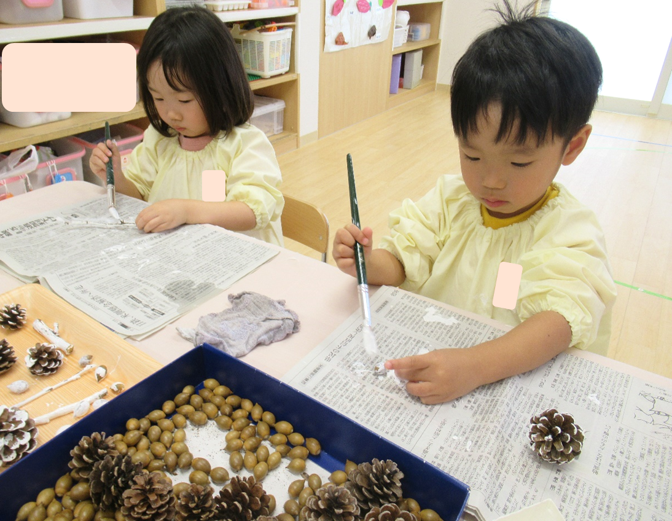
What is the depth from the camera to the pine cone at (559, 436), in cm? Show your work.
Edge pixels: (528, 435), (584, 436)
Actual size across the view ≈ 5.5 cm
Apparent size = sqrt((584 - 528)^2 + (436 - 435)^2) = 56 px
Focal length ≈ 480 px
Depth = focal length * actual size / apparent size = 480 * 5.5 / 56 = 47.1 cm
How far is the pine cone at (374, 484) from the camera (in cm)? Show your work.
Edge pixels: (353, 495), (401, 471)
Actual size across the view ≈ 4.8 cm
Apparent size = sqrt((401 - 353)^2 + (495 - 471)^2) = 54 px
Depth = focal length * actual size / apparent size = 480 * 4.8 / 54 = 42.7 cm
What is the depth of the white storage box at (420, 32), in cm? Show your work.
Edge pixels: (408, 31), (430, 31)
Actual size across the view ≈ 18.9 cm
Apparent size = 430 - 408 = 22 px
Depth = focal length * actual size / apparent size = 480 * 18.9 / 22 = 412.4 cm
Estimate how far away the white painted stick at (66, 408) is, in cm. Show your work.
Edge pixels: (34, 423), (107, 392)
Actual size across the view ≈ 8.6 cm
Apparent size = sqrt((107 - 34)^2 + (423 - 392)^2) = 79 px
Depth = focal length * actual size / apparent size = 480 * 8.6 / 79 = 52.3 cm
